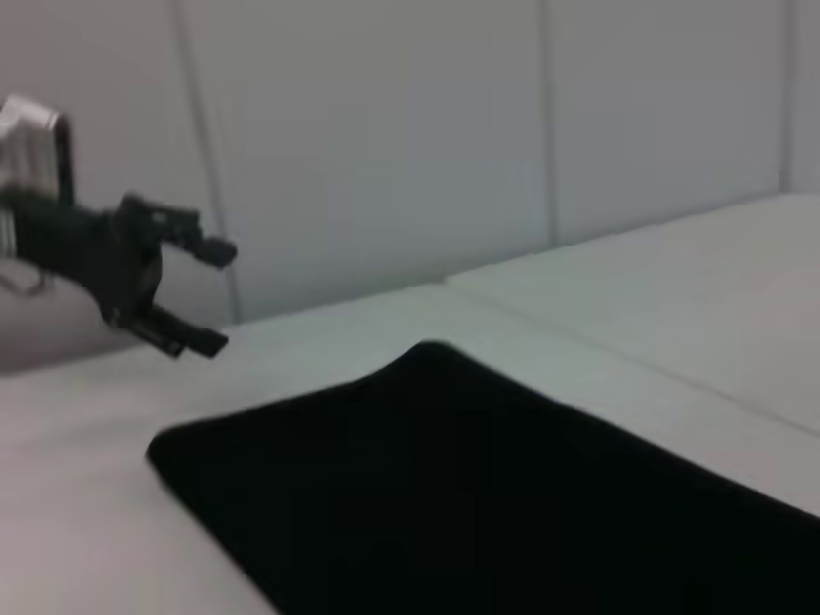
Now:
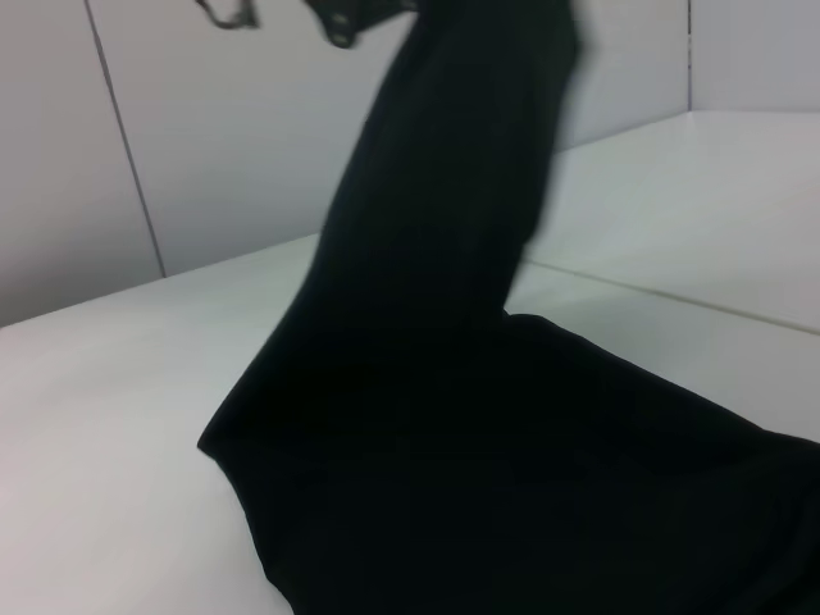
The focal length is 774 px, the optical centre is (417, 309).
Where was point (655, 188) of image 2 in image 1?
[746, 278]
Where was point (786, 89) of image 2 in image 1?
out of view
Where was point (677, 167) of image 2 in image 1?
[771, 255]
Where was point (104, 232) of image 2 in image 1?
[187, 275]
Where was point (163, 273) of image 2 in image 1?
[238, 318]
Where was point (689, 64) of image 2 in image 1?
[791, 145]
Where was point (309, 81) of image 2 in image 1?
[399, 141]
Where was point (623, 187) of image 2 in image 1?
[712, 273]
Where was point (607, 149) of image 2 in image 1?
[697, 227]
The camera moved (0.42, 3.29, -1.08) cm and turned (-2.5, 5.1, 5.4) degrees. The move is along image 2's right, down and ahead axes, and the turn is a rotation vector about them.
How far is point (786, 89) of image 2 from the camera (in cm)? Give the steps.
Match in image 1: out of view, so can't triangulate
Estimated depth ≈ 103.9 cm
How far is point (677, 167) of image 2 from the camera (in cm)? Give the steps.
Match in image 1: (771, 255)
Lens distortion: small
Corrected for the turn = (771, 255) rotated by (2.5, -5.1, -5.4) degrees = (684, 195)
Shift in y = 195 − 167 = 28 px
Pixels from centre = 195 − 309 = -114 px
Depth = (focal length × move down − pixels from centre × move ahead) / shift = (774 × 3.29 − (-114) × (-1.08)) / 28 = (2546.46 − 123.12) / 28 = 2423.34 / 28 = 86.5 cm
